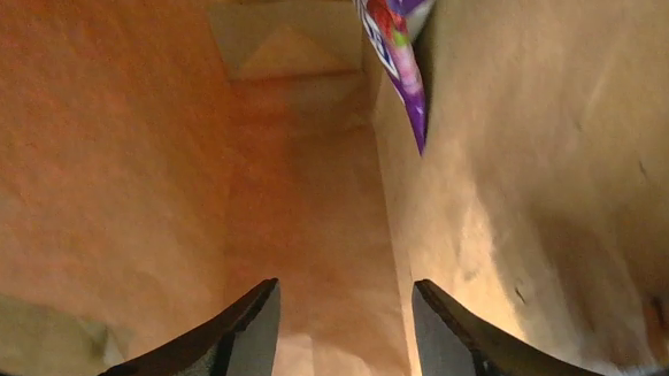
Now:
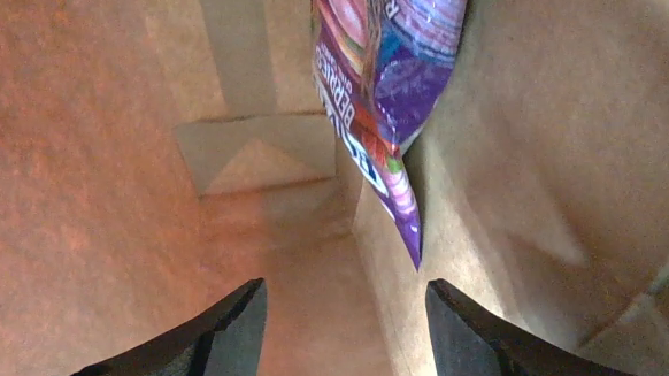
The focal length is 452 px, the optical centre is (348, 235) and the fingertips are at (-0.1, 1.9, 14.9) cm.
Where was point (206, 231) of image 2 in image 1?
[234, 115]
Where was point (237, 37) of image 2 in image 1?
out of view
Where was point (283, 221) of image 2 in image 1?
[308, 110]
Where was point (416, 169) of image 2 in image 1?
[425, 51]
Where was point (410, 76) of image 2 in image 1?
out of view
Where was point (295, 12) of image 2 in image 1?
out of view
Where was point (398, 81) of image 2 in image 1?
out of view
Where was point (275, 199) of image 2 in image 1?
[302, 88]
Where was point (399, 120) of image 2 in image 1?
out of view
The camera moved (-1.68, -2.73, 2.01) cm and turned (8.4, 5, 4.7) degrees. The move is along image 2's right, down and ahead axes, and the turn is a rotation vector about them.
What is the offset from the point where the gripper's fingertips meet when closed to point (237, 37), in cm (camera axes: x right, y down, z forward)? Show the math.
Match in image 1: out of view, so can't triangulate
Depth ~ 24.2 cm
Right of the camera = (x - centre x) * depth / focal length = (237 - 348) * 24.2 / 452 = -5.9 cm
Down from the camera = (y - centre y) * depth / focal length = (37 - 235) * 24.2 / 452 = -10.6 cm
From the fingertips = (right, down, depth) - fingertips = (-5.9, -10.6, 24.2) - (-0.1, 1.9, 14.9) = (-5.8, -12.5, 9.3) cm
Would closing now pinch that exact spot? no
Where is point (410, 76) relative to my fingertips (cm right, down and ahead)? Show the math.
Match in image 1: out of view, so can't triangulate
Depth ~ 14.1 cm
Right of the camera = (x - centre x) * depth / focal length = (410 - 348) * 14.1 / 452 = 1.9 cm
Down from the camera = (y - centre y) * depth / focal length = (76 - 235) * 14.1 / 452 = -5.0 cm
From the fingertips = (right, down, depth) - fingertips = (1.9, -5.0, 14.1) - (-0.1, 1.9, 14.9) = (2.0, -6.9, -0.8) cm
Would closing now pinch that exact spot? no
